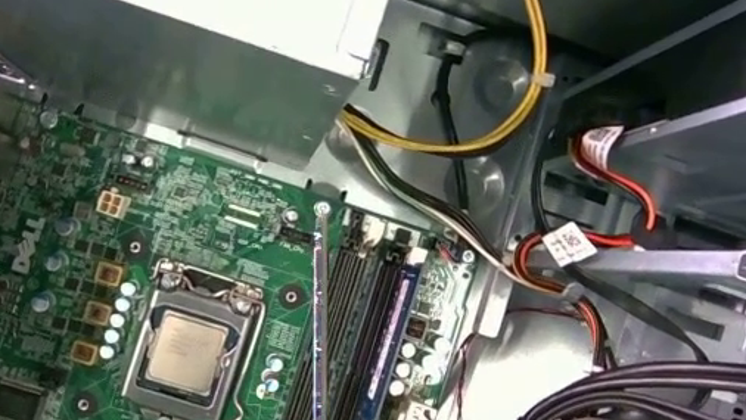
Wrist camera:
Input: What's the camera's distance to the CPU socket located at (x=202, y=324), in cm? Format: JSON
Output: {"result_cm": 26.4}
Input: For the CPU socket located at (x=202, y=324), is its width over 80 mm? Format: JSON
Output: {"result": false}
